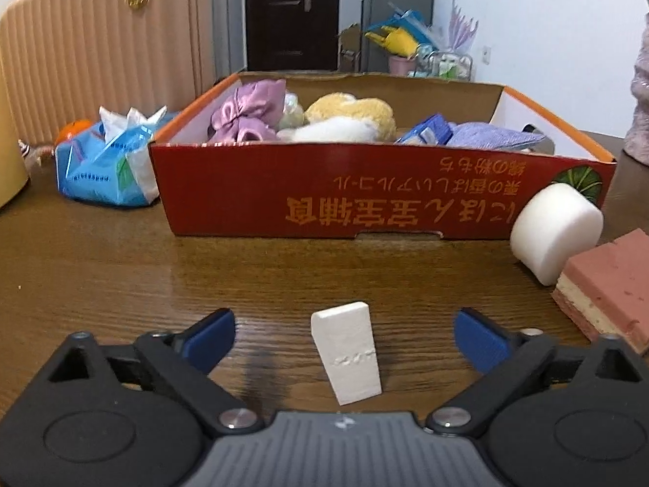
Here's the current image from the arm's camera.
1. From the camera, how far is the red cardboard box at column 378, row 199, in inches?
8.9 inches
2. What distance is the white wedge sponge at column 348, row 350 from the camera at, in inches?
5.7 inches
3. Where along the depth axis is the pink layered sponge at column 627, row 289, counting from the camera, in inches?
6.2 inches
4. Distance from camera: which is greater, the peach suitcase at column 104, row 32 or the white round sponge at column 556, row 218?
The peach suitcase
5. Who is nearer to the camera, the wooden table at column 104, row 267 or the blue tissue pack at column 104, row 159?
The wooden table
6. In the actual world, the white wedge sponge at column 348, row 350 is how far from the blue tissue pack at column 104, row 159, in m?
0.261 metres
